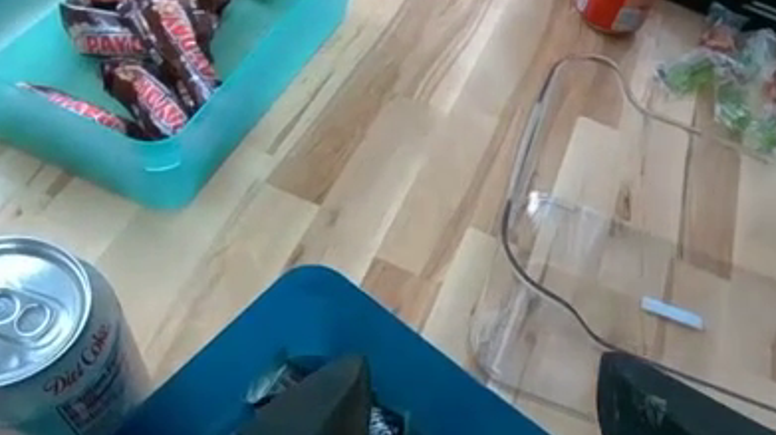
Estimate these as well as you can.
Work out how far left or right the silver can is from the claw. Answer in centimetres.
left 13.7 cm
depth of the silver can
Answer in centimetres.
about 19.6 cm
